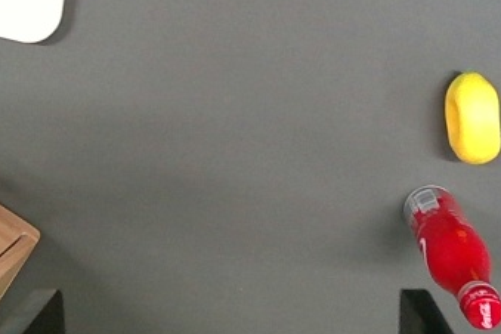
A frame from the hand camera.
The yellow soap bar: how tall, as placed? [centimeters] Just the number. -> 4.9
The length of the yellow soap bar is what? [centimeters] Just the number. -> 8.3
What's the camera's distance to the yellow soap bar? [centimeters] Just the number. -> 50.7
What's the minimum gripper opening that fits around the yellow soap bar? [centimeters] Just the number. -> 4.7
